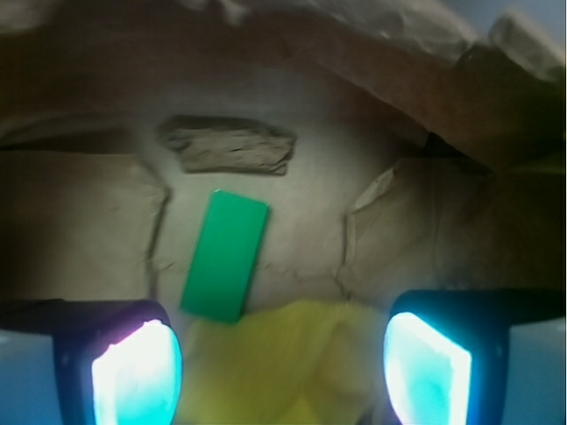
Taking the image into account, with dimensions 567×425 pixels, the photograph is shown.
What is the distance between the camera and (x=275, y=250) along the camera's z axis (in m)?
0.155

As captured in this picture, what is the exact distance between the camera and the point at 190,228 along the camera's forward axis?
0.151 meters

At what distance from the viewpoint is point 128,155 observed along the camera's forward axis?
146mm

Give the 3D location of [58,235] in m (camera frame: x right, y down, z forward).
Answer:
(-0.107, 0.010, 0.143)

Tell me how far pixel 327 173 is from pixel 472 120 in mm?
80

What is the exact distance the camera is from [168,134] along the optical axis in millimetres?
146

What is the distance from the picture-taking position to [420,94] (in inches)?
3.45

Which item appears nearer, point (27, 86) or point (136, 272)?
point (27, 86)

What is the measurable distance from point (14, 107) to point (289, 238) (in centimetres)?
14.1

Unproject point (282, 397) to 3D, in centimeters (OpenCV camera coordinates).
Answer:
(0.5, 7.5, 11.9)

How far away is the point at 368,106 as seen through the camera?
0.482 feet

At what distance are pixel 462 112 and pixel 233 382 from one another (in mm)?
128

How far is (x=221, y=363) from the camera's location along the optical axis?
0.123 m

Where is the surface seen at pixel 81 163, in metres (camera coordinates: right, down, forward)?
(-0.095, -0.027, 0.144)

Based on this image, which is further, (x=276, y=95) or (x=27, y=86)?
(x=276, y=95)

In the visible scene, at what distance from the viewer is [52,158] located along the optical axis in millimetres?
142

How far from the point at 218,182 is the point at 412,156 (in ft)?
0.345

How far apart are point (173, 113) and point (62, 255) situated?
9.2 centimetres

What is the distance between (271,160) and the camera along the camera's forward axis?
0.146 metres

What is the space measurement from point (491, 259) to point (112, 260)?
18.9 centimetres
